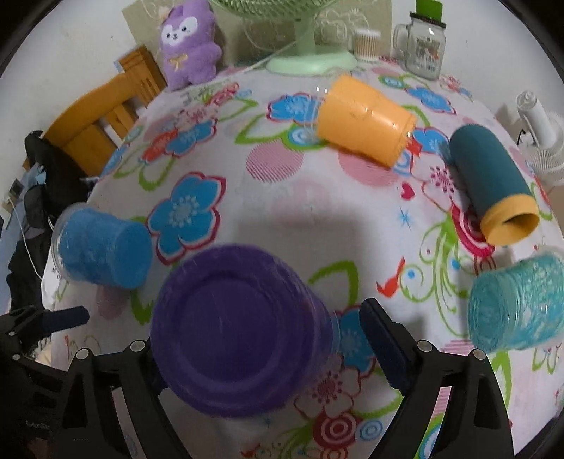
### Estimate the distance from the camera to the spot at (143,176).
a. 402 millimeters
b. 221 millimeters
c. 122 millimeters
b. 221 millimeters

### Where along the depth axis is the spot at (420,355), counting from the camera?
a. 108 millimeters
b. 35 millimeters
c. 20 millimeters
d. 62 millimeters
d. 62 millimeters

### distance the spot at (347,101) and the spot at (331,246)
a. 109 millimeters
b. 31 millimeters
c. 71 millimeters
d. 47 millimeters
a. 109 millimeters

### How long would a straight line from the spot at (328,418) to the spot at (341,329) be?
a. 31 millimeters
b. 59 millimeters
c. 16 millimeters
b. 59 millimeters

### what depth is the spot at (341,329) at
a. 121 millimeters
b. 184 millimeters
c. 79 millimeters
d. 52 millimeters
a. 121 millimeters

### The spot at (328,418) is it farther from camera than the spot at (347,101)?
a. No
b. Yes
a. No

### Taking the spot at (331,246) as the closer one, how much farther is the spot at (186,174)?
a. 126 millimeters
b. 27 millimeters
c. 58 millimeters
d. 13 millimeters
c. 58 millimeters

### If you stretched a string from the spot at (420,355) straight to the spot at (143,176), how long would it be?
a. 648 millimeters
b. 139 millimeters
c. 300 millimeters
d. 1397 millimeters
c. 300 millimeters

